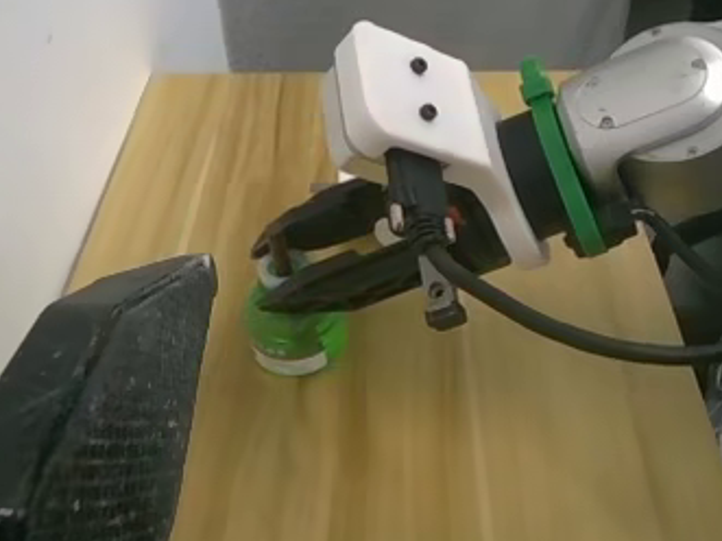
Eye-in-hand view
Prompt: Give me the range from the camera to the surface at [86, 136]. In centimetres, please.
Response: approx. 43.9 cm

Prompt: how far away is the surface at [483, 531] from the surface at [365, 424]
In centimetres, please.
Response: approx. 6.6 cm

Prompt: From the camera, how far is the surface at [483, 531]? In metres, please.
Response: approx. 0.321 m

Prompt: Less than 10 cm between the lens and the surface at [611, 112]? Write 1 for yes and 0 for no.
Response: 0

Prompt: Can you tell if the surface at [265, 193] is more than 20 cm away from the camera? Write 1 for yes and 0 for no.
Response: 1

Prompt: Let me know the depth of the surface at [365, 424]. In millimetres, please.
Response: approx. 357 mm

